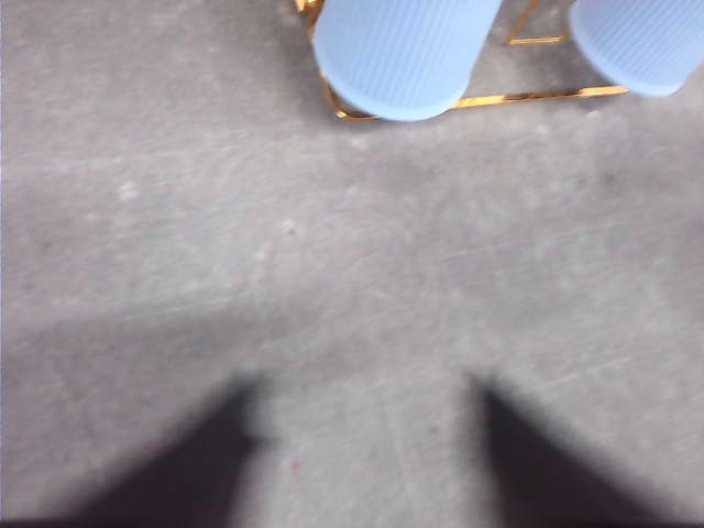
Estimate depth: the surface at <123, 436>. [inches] 8.3 inches.
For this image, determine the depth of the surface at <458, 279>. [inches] 11.1 inches.
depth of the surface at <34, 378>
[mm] 210 millimetres.
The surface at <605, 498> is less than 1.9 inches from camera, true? No.
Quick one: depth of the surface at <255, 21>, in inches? 11.8 inches.
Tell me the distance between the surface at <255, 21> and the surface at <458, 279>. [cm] 19.5 centimetres.
